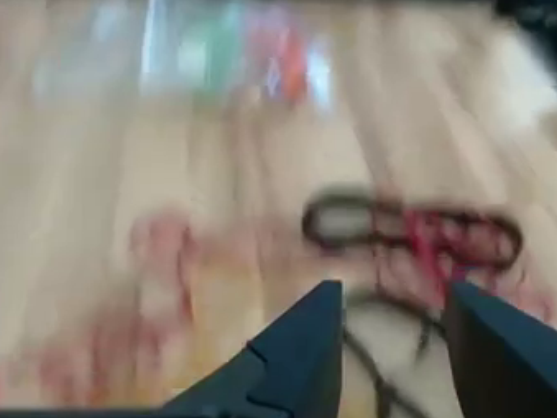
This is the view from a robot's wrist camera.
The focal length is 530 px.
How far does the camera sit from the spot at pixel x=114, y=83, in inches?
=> Approximately 18.2 inches.
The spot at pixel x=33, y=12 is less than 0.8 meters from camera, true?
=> Yes.
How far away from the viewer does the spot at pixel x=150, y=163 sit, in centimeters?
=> Approximately 39.8 centimeters.
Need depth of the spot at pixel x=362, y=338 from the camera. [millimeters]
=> Approximately 304 millimeters.
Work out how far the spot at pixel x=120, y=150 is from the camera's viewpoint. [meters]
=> Approximately 0.405 meters.
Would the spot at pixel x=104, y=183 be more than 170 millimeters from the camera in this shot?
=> Yes.
